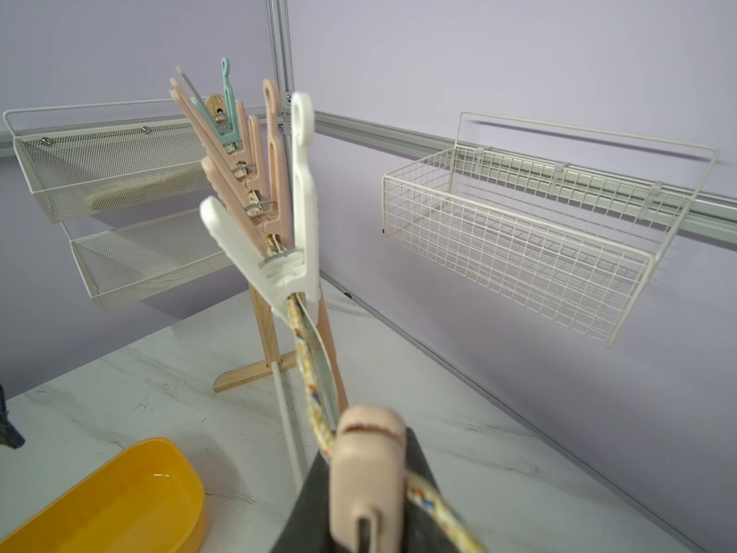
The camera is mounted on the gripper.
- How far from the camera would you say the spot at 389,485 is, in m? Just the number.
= 0.057
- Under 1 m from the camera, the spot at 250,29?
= yes
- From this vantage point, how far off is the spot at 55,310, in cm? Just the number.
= 59.7
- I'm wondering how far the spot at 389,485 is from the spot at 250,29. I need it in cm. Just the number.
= 81.9
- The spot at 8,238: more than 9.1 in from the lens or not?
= yes
